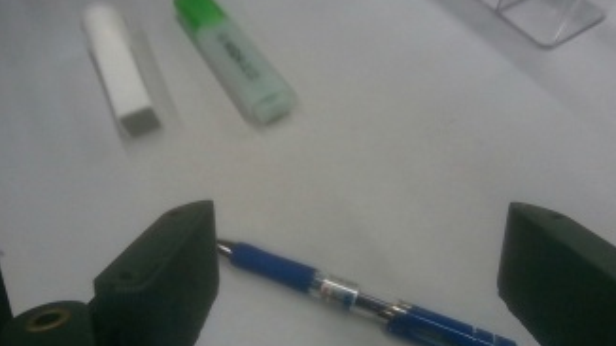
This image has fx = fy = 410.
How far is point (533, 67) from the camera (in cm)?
24.5
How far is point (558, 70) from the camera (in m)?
0.242
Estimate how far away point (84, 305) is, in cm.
6.6
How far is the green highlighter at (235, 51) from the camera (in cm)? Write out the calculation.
Real size: about 2.7 cm
Edge pixels: (213, 69), (249, 41)
Size in pixels = sqrt((249 - 213)^2 + (69 - 41)^2) = 46 px
Distance from the camera = focal length * real size / size in pixels = 410 * 2.7 / 46 = 24.1 cm
